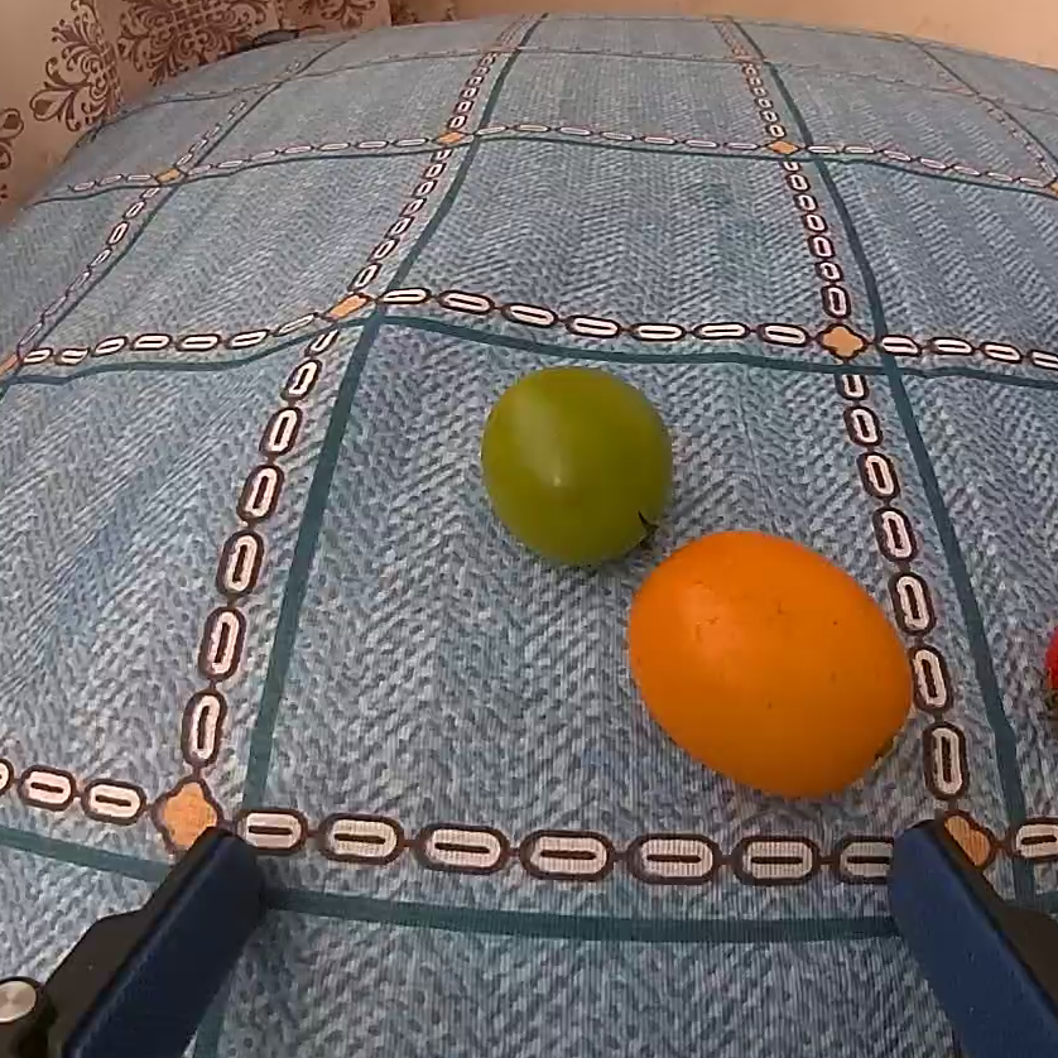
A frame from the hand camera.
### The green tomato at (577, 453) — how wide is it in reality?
About 0.032 metres.

